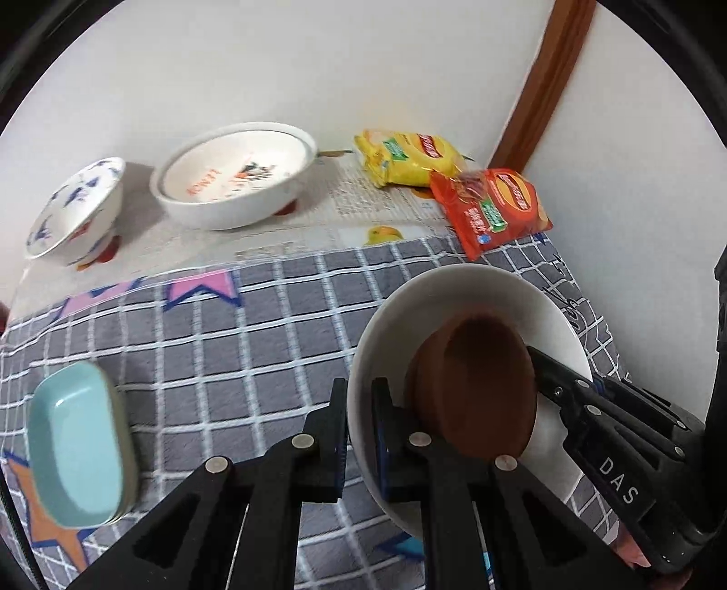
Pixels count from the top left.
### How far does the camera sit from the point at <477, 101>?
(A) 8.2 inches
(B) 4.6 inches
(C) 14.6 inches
C

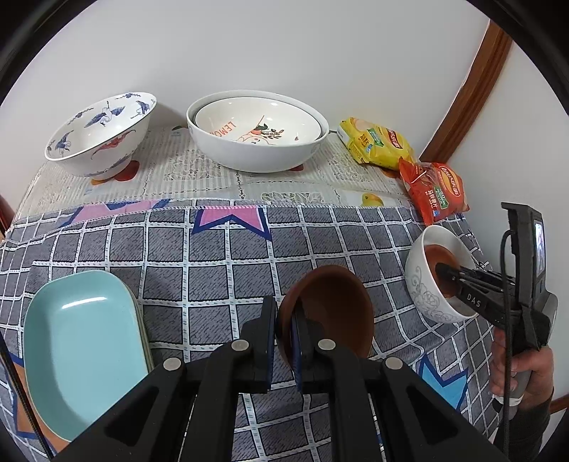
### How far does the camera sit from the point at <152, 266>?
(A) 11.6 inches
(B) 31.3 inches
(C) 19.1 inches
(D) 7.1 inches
D

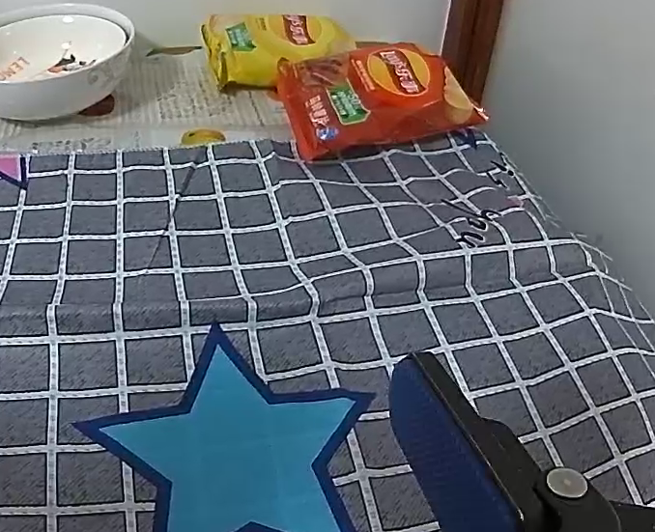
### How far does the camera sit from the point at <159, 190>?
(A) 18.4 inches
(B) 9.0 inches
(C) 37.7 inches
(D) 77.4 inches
A

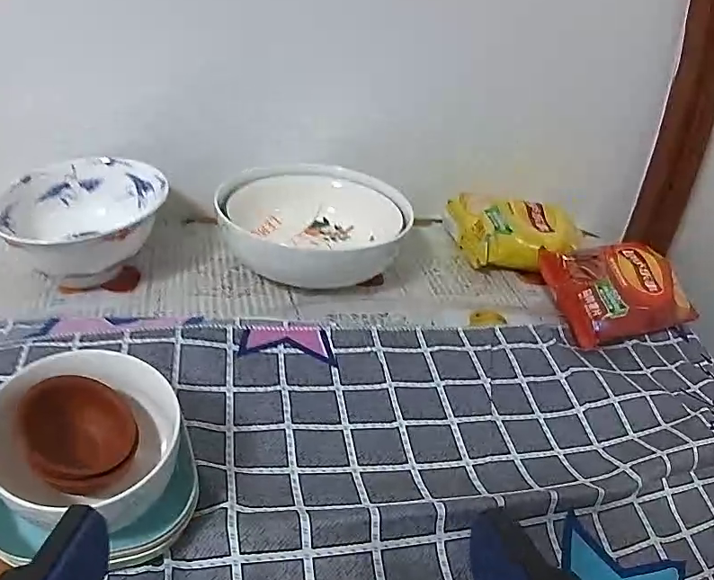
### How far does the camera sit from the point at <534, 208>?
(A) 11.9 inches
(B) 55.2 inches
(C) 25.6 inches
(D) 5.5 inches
C

